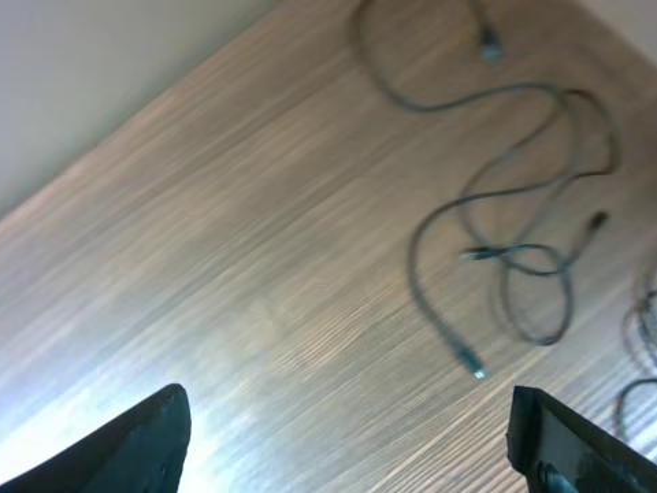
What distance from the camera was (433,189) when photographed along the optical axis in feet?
1.546

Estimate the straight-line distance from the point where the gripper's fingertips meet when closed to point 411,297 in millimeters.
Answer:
366

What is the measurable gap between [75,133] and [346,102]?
0.331 m

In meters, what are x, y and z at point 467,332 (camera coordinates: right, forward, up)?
(0.138, 0.433, -0.085)

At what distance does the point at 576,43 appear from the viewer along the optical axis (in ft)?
1.564

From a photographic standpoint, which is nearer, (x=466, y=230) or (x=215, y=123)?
(x=466, y=230)

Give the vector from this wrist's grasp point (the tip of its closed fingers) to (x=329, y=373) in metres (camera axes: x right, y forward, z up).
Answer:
(-0.004, 0.356, -0.094)

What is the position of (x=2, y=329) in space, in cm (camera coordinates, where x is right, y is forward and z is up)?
(-37.6, 53.3, -9.6)

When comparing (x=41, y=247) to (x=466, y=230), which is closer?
(x=466, y=230)

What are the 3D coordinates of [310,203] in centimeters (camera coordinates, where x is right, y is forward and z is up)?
(-1.9, 49.5, 4.8)

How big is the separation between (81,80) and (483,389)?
539 mm

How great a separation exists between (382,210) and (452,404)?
20.9cm

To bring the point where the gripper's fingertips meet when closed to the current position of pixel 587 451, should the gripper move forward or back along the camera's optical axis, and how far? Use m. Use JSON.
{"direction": "back", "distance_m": 0.029}

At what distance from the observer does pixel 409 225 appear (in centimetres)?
46.8

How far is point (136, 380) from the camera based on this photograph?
48.8 cm

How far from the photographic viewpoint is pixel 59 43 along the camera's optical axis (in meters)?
0.460

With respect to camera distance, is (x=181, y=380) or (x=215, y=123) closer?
(x=181, y=380)

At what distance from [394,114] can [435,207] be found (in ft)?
0.392

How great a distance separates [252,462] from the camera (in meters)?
0.446

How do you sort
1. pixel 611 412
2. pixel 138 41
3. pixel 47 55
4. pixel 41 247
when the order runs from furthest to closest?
pixel 41 247 → pixel 138 41 → pixel 47 55 → pixel 611 412

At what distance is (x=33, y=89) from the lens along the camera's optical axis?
482 mm

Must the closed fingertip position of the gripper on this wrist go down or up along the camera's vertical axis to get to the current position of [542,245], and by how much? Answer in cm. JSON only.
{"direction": "up", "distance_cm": 3.5}

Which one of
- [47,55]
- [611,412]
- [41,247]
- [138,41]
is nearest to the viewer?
[611,412]

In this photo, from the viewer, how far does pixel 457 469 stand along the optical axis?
1.339 ft

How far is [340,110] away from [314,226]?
14.1 centimetres

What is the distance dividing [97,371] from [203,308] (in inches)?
5.33

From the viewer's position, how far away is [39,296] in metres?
0.534
